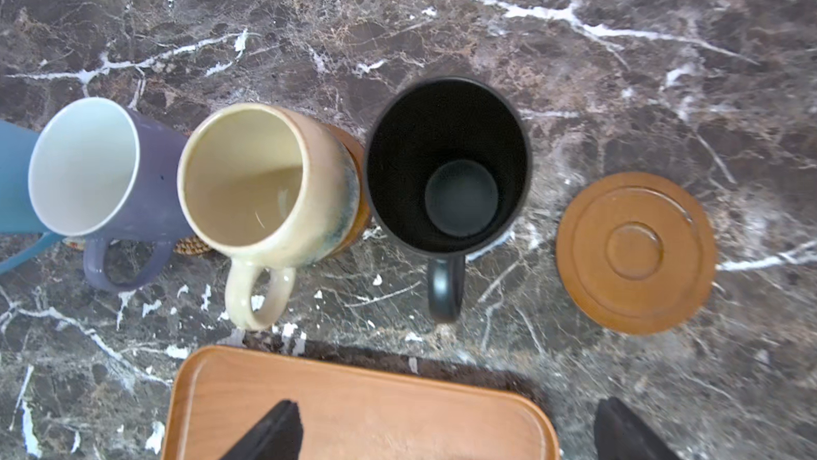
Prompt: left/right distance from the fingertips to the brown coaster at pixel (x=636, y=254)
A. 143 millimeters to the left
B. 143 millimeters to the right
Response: B.

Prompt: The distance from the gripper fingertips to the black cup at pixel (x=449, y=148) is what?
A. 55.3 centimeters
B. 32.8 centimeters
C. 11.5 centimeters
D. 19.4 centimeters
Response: D.

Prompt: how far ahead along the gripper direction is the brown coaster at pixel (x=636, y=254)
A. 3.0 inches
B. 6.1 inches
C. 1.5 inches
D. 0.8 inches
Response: B.

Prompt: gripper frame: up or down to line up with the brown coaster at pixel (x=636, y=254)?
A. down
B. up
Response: A.

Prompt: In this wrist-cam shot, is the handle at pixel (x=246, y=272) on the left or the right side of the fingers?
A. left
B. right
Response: A.

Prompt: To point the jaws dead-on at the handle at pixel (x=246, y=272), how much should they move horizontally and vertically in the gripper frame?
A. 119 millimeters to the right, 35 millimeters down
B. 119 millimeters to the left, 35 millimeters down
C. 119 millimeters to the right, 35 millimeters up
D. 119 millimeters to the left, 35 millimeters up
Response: B.

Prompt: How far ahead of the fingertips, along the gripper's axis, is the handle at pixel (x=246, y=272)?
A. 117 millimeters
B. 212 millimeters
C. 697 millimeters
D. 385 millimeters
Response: A.

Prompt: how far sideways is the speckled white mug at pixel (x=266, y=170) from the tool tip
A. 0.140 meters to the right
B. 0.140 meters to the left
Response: B.

